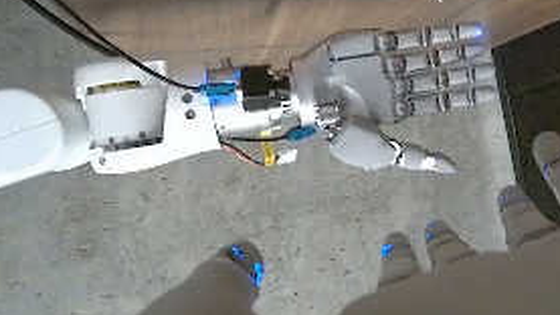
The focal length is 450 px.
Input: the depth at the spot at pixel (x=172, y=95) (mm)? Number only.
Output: 456
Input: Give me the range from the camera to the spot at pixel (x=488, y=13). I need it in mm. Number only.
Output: 631
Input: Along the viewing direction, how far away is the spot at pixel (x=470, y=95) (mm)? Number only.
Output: 497
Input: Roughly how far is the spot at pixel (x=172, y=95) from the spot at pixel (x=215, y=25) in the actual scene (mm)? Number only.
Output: 177
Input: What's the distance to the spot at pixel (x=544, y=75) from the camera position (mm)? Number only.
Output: 796
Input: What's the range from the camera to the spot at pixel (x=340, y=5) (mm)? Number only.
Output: 549
